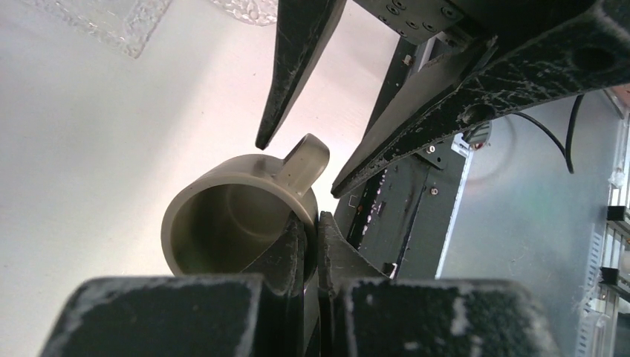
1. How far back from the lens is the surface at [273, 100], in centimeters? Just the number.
12.4
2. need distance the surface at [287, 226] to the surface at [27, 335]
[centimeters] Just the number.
24.2
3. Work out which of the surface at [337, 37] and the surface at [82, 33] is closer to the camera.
surface at [82, 33]
